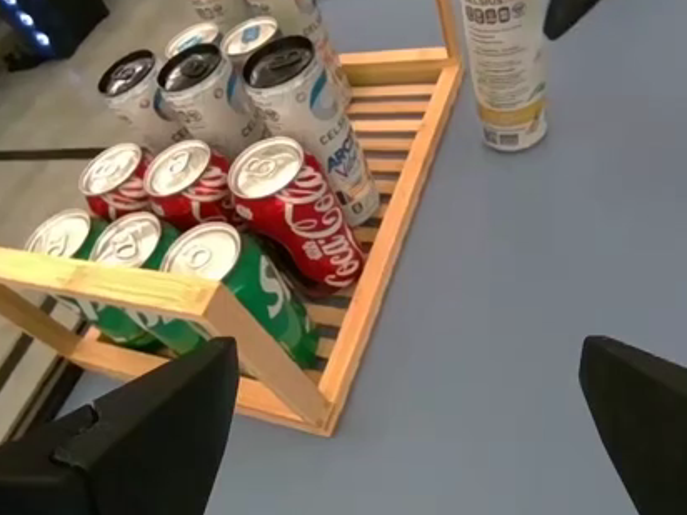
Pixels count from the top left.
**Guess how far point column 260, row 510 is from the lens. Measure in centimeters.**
It's about 33.7 cm away.

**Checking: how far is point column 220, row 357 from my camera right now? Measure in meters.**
Point column 220, row 357 sits about 0.097 m away.

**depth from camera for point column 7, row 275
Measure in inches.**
Somewhere near 11.3 in.

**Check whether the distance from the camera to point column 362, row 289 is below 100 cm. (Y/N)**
Y

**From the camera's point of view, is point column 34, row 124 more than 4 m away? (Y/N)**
N

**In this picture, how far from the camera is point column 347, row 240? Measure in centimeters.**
The camera is 38.0 cm from point column 347, row 240.

